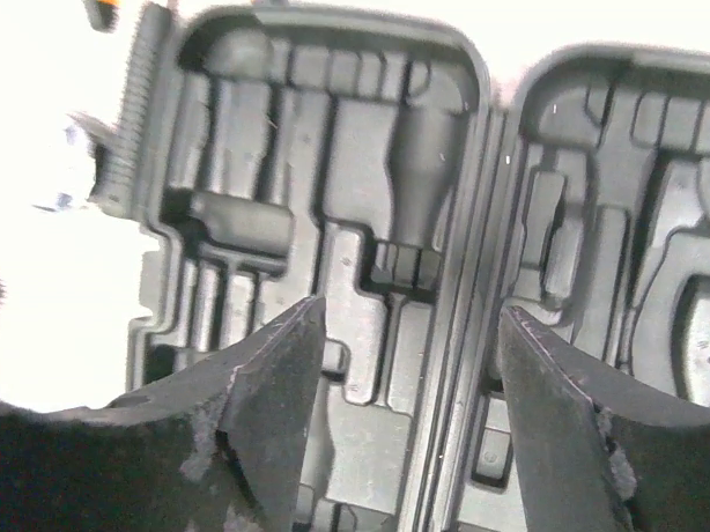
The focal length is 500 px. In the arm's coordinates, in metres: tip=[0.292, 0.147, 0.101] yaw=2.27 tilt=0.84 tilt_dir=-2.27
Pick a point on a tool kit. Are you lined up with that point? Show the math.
Tool kit: at (660, 205)
Where the gripper would land, going straight down: (440, 288)
Offset right in the image ≈ 0.089 m
Offset up in the image ≈ 0.035 m
Image right, in the arm's axes = (cos(yaw), sin(yaw)) = (cos(2.27), sin(2.27)) = (-0.644, 0.765)
Image up, in the arm's axes = (-sin(yaw), cos(yaw)) = (-0.765, -0.644)
Move = offset right × image right + offset up × image up = 0.089 × (-0.644, 0.765) + 0.035 × (-0.765, -0.644) = (-0.084, 0.046) m
Goal = tip + move = (0.292, 0.147) + (-0.084, 0.046) = (0.208, 0.193) m
Length of the move = √((-0.084)² + 0.046²) = 0.096 m
Lined up (within 0.02 m)? 0.096 ≥ 0.02, so no
